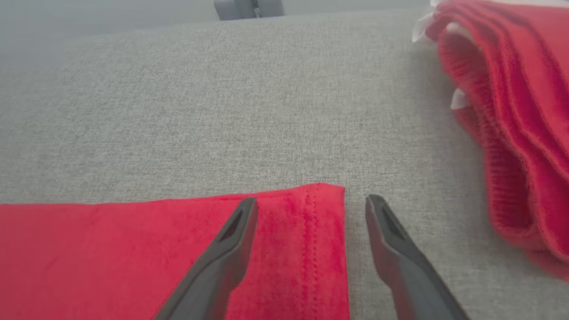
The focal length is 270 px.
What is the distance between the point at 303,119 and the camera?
149 millimetres

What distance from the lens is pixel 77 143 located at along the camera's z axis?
168 mm

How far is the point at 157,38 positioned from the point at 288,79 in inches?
4.90

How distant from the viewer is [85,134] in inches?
6.70

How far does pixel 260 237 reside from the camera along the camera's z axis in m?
0.116

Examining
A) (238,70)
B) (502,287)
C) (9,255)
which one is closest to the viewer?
(502,287)

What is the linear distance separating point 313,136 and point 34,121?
18.8cm

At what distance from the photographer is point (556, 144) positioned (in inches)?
2.67

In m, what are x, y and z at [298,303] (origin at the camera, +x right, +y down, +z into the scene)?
(0.006, 0.054, 0.101)

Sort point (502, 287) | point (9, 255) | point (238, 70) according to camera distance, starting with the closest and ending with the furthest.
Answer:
point (502, 287)
point (9, 255)
point (238, 70)

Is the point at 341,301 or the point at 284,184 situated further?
the point at 284,184

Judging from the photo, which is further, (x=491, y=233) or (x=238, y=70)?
(x=238, y=70)

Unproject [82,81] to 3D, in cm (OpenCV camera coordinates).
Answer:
(-14.5, -5.7, 20.2)

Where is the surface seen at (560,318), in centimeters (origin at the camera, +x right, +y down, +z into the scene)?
(10.1, 5.9, 8.6)

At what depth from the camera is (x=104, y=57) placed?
0.216m

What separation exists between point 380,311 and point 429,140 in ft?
0.271

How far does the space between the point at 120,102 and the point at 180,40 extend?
0.067m

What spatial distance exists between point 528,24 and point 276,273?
13.7 centimetres

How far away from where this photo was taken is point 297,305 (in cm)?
10.1

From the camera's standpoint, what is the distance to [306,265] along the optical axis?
106 millimetres

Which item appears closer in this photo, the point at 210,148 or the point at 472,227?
the point at 472,227

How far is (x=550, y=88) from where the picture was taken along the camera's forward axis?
7.3 centimetres

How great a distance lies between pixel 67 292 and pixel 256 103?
0.124 m
